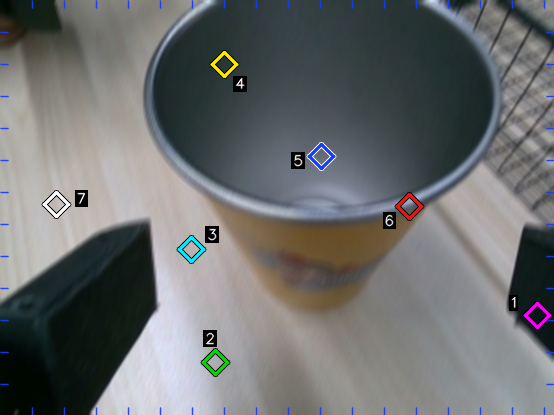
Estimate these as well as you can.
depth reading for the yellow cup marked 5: 16.8 cm
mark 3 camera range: 19.4 cm
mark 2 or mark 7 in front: Mark 2
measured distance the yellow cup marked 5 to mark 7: 14.9 cm
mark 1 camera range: 7.7 cm
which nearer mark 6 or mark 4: Mark 6
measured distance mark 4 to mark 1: 11.0 cm
